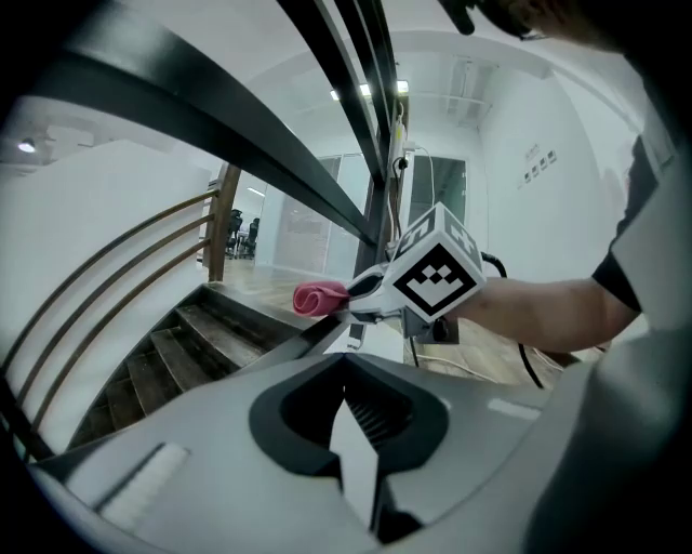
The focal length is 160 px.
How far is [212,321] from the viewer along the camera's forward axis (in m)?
0.799

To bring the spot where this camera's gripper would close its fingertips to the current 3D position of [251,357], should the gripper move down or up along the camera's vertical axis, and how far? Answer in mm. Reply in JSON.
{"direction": "down", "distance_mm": 300}

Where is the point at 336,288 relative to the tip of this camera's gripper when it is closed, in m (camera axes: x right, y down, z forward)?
(-0.016, -0.037, 0.112)

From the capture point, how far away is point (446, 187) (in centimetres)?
207.5

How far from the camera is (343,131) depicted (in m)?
2.394

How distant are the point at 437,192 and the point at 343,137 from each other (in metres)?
1.888

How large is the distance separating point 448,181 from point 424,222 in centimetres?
282.8

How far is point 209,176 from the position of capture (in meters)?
0.932

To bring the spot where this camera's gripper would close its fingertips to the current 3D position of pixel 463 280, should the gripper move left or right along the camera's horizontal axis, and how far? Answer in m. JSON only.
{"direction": "right", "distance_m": 0.082}

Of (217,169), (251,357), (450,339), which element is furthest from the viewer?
(217,169)

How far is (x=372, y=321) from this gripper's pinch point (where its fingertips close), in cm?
7.7

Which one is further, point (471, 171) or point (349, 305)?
point (471, 171)

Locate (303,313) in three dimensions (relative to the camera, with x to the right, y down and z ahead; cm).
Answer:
(-5.3, 4.9, 21.0)

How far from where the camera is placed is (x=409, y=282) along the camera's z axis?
0.400 ft

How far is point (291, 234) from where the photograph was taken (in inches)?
113.22

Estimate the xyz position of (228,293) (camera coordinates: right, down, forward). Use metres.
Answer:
(-0.725, 0.112, 0.911)

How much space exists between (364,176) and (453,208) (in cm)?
145.9

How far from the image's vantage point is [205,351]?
0.673 meters

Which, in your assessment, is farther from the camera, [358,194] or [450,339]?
[358,194]

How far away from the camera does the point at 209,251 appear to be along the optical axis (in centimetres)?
103.4

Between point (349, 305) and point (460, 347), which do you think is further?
point (460, 347)

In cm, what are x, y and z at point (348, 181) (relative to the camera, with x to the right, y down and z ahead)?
(9.5, -157.7, 247.9)

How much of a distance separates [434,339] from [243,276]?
181.4cm

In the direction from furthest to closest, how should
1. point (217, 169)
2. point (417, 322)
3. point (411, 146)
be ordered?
point (217, 169) > point (411, 146) > point (417, 322)

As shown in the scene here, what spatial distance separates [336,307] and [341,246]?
2.418 m

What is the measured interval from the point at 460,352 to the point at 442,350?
8.8cm

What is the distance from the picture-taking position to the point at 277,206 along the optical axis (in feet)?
9.201
